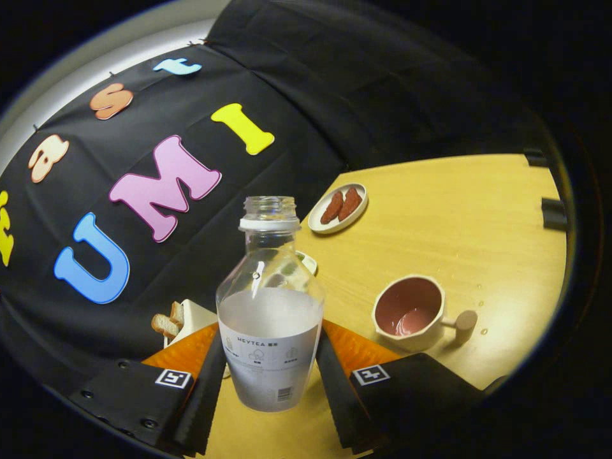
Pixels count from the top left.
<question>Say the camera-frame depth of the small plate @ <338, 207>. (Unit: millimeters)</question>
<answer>636</answer>
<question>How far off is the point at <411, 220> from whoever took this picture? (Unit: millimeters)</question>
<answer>422</answer>
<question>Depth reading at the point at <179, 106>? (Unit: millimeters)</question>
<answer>596</answer>
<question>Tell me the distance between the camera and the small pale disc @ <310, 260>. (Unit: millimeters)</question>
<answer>542</answer>
